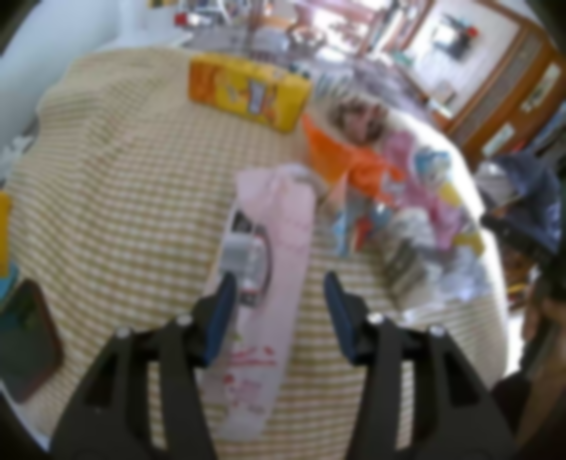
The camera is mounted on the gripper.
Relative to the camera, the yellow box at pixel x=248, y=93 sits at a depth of 195 millimeters.
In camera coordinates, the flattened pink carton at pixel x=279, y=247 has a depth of 134 millimeters.
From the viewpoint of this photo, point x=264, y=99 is 197 millimeters away.
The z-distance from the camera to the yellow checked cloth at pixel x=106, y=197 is 143 millimeters.
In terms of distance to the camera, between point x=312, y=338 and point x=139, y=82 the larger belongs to point x=139, y=82.
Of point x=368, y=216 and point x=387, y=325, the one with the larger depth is point x=368, y=216.
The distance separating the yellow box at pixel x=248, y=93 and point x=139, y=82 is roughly 158 millimeters.
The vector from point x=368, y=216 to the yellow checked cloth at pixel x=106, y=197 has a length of 220 millimeters.
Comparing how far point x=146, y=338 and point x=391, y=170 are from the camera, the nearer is point x=146, y=338.
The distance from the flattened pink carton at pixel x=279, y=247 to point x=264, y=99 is 155 millimeters.
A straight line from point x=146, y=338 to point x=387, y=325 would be 94 millimeters long.
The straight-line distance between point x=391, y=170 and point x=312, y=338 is 140 millimeters.
